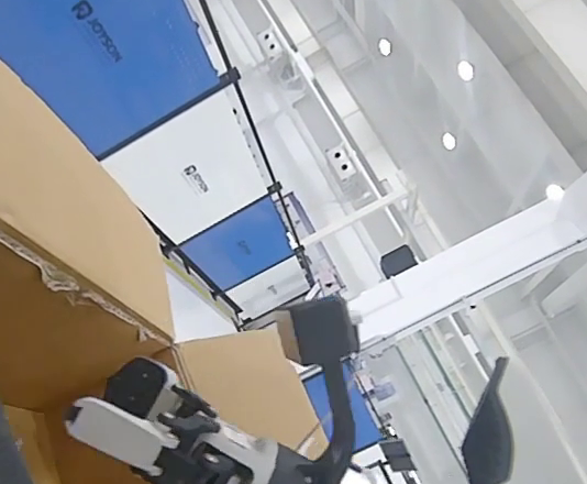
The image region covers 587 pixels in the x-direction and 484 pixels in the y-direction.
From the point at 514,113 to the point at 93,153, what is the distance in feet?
14.968

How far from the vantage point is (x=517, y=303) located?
6.894 m

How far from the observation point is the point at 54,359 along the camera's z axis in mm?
422

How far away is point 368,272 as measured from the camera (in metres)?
6.921

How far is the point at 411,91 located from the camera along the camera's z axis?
7.412 m

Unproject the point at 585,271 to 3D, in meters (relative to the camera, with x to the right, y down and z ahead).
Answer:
(3.175, 0.335, 6.068)

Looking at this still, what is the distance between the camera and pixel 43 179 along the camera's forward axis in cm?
35.0

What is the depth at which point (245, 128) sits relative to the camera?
350.5cm

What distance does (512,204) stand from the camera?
6.418 metres

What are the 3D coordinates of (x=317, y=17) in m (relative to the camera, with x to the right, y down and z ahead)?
(0.303, -3.108, 7.993)

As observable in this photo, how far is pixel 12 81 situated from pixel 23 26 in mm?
2418

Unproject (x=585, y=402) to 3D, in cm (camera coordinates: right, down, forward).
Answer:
(347.7, 190.1, 633.9)

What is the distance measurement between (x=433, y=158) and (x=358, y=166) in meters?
0.934

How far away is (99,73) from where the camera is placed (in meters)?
2.734

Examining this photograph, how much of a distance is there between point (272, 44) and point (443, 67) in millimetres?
2333

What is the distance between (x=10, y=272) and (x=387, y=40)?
785.8 cm

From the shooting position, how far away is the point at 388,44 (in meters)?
7.569
